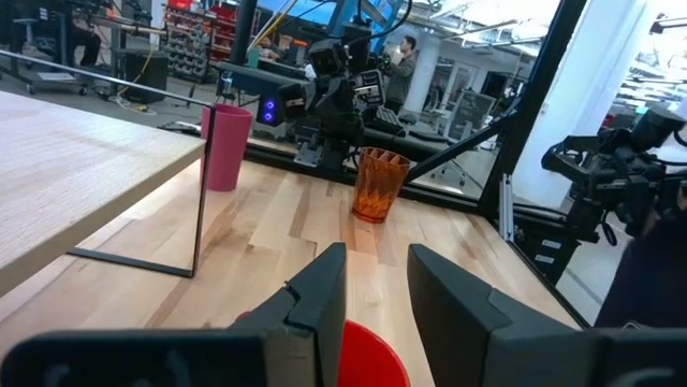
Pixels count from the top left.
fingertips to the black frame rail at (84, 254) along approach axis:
204mm
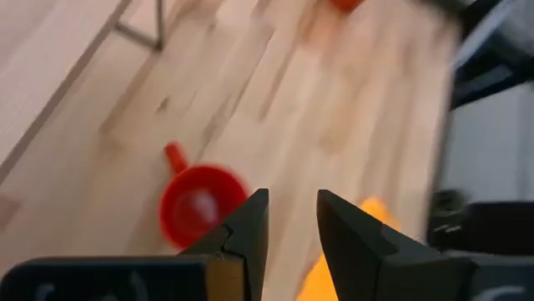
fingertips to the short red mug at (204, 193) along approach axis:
183mm
